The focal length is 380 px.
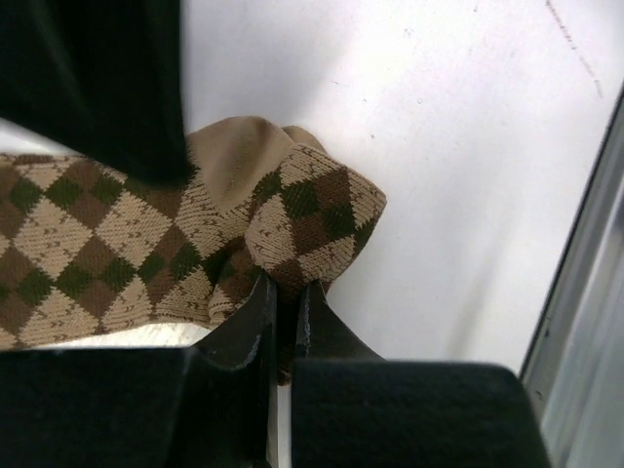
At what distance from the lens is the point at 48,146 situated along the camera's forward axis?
0.169m

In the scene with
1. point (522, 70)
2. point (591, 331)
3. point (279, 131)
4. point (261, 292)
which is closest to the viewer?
point (261, 292)

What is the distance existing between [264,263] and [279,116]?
0.081 m

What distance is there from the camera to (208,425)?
0.042 meters

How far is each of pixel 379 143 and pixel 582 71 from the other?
0.126 meters

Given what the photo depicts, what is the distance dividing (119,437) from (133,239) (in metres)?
0.143

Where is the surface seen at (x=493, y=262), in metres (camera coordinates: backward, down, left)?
(-0.184, 0.013, -0.089)

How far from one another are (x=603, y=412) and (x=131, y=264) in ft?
0.729

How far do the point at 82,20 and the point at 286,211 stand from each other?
81mm

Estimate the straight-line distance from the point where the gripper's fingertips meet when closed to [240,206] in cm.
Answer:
3.9

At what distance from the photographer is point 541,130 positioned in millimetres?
198

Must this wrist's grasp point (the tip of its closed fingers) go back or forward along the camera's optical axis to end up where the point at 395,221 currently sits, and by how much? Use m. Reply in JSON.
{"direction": "forward", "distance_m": 0.032}

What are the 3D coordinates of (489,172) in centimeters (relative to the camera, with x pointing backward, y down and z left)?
(-19.1, -3.2, -9.0)

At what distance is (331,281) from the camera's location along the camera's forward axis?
14.0cm

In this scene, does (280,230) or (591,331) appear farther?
(591,331)

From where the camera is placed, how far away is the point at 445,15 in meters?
0.202

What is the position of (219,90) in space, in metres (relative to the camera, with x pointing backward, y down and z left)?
(-0.181, -0.070, 0.043)

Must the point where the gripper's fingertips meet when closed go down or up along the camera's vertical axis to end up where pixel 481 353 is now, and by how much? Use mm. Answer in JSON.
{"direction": "down", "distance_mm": 37}

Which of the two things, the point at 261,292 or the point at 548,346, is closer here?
the point at 261,292

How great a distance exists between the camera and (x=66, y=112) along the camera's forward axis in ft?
0.268

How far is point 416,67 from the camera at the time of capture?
0.195 m

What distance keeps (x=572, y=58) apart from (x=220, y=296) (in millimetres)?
224

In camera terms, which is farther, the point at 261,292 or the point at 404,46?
the point at 404,46

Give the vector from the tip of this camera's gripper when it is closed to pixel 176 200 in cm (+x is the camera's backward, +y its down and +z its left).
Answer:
(-1.2, -3.3, 5.1)

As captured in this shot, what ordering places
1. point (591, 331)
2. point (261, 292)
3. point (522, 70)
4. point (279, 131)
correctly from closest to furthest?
point (261, 292), point (279, 131), point (591, 331), point (522, 70)

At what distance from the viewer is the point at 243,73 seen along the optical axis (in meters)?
0.184

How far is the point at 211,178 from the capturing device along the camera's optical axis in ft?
0.534
